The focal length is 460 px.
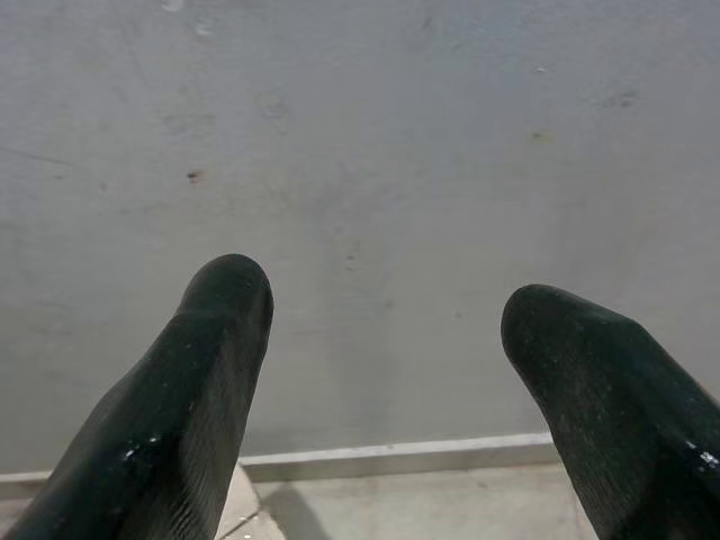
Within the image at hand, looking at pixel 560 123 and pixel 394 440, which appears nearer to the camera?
pixel 560 123

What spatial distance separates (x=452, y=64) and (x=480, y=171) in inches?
4.27

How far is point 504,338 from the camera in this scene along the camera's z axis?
0.107 m

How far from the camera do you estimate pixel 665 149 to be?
1.449ft

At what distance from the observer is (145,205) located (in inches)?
18.57

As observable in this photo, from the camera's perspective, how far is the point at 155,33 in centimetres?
37.0

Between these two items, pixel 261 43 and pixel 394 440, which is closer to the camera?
pixel 261 43

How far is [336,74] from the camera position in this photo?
0.392 m

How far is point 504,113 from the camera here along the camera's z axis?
417 millimetres

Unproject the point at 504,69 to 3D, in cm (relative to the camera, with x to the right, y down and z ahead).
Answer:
(12.0, -17.0, 39.2)

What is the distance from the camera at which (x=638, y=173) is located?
45.8 centimetres

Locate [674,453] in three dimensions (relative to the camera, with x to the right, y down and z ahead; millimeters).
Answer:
(38, 23, 57)

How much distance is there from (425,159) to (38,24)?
338mm

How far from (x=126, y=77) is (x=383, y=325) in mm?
385

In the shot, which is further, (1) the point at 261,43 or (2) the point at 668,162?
(2) the point at 668,162

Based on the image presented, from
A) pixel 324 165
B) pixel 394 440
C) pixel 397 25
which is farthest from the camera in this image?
pixel 394 440

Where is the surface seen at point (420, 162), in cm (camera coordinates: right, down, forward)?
(5.4, -10.3, 44.7)

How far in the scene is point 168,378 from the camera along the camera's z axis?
0.202 feet

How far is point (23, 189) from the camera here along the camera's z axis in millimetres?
458

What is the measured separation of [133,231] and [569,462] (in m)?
0.505

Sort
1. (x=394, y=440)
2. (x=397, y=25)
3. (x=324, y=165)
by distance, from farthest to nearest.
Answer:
(x=394, y=440), (x=324, y=165), (x=397, y=25)

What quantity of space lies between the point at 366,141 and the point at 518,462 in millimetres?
690

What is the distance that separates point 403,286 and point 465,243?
0.091 metres
